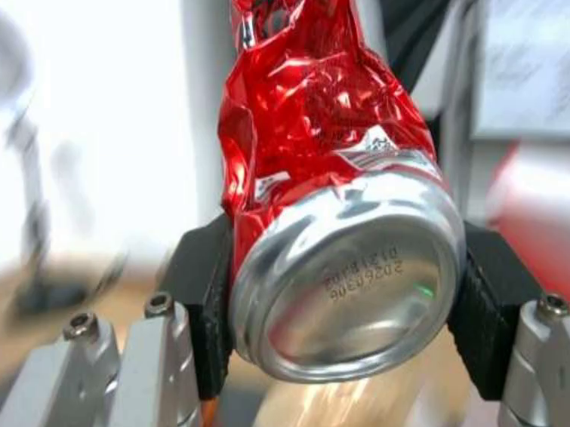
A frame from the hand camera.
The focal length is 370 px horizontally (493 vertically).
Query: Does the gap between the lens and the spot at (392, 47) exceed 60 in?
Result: No
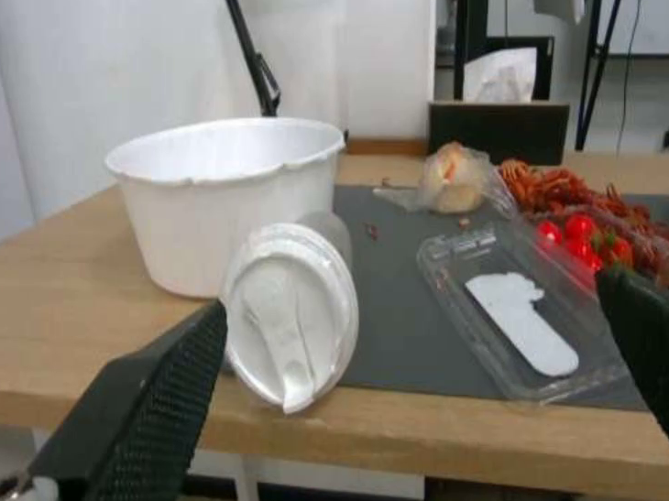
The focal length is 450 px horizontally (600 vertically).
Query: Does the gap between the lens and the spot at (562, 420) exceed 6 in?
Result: Yes
